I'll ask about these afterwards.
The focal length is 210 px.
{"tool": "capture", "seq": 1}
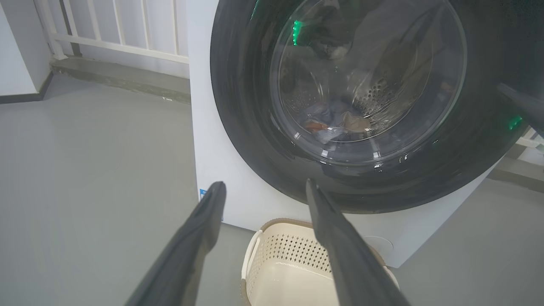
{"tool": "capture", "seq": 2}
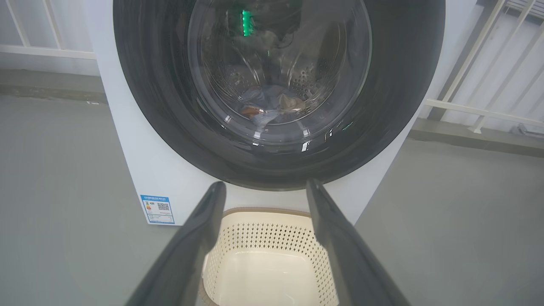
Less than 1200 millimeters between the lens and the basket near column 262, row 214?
yes

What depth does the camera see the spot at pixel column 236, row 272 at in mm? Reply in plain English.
The depth is 538 millimeters.

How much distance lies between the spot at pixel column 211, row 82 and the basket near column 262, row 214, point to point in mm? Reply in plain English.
Roughly 329 millimeters.

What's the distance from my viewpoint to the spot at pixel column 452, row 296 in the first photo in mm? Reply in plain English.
The spot at pixel column 452, row 296 in the first photo sits about 573 millimeters away.

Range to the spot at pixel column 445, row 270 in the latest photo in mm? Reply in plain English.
Estimated at 626 millimeters.

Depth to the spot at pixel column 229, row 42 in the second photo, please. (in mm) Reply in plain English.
It's about 342 millimeters away.

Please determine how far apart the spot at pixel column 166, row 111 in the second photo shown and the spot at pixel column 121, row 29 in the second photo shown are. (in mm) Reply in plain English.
I get 131 millimeters.

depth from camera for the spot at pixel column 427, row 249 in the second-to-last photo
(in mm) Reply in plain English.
Roughly 701 millimeters from the viewpoint.

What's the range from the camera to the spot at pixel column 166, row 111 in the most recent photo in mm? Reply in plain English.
That's 363 millimeters.

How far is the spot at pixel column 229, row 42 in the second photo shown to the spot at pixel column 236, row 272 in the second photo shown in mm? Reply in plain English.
Straight line: 524 millimeters.

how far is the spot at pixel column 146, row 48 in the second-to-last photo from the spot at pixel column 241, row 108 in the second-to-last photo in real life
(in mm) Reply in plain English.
I get 1199 millimeters.

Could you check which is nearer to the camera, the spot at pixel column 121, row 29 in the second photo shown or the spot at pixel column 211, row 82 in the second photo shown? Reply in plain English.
The spot at pixel column 121, row 29 in the second photo shown is closer to the camera.

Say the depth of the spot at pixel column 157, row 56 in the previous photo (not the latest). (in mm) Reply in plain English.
Somewhere near 1195 millimeters.

